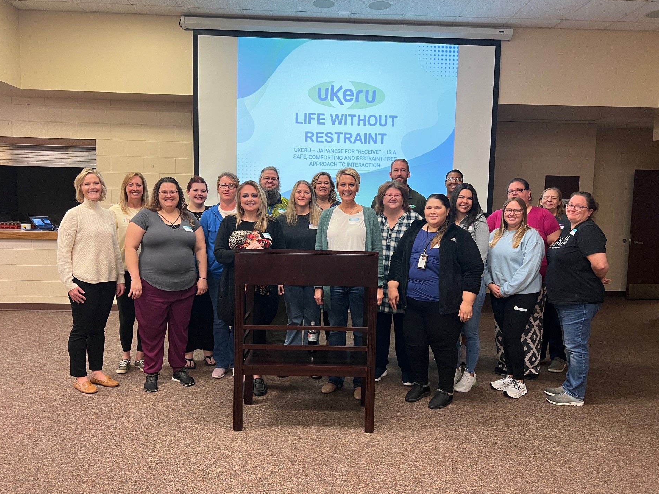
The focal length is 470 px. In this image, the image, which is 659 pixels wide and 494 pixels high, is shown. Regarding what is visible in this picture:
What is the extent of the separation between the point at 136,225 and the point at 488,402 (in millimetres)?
2701

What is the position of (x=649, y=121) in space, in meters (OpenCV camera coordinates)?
(4.65, -1.82, 6.86)

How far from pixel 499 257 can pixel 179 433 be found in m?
2.43

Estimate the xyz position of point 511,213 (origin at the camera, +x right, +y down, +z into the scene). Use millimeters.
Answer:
(1304, -243, 3390)

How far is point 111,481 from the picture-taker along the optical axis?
223 cm

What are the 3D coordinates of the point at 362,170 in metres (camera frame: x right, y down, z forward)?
(0.38, -0.90, 5.52)

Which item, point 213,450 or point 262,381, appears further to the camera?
point 262,381

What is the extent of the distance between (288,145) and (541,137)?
3.94m

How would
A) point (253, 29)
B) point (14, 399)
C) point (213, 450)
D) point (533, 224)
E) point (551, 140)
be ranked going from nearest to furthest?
1. point (213, 450)
2. point (14, 399)
3. point (533, 224)
4. point (253, 29)
5. point (551, 140)

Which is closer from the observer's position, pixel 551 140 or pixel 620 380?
pixel 620 380

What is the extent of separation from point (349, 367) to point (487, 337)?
9.14 ft

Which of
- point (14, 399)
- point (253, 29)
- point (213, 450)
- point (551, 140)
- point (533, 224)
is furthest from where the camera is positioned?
point (551, 140)

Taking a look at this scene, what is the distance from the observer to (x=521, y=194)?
378cm

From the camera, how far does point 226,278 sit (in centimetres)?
332

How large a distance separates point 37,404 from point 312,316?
6.18 feet

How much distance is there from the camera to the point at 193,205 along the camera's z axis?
395cm

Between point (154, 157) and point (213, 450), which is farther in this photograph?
point (154, 157)

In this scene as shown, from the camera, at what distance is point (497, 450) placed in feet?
8.49

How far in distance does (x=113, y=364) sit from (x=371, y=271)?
2.52m

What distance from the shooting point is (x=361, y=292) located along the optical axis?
10.7 ft

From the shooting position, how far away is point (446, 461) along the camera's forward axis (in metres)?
2.47

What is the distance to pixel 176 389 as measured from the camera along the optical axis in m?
3.39

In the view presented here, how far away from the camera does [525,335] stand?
3.68 m
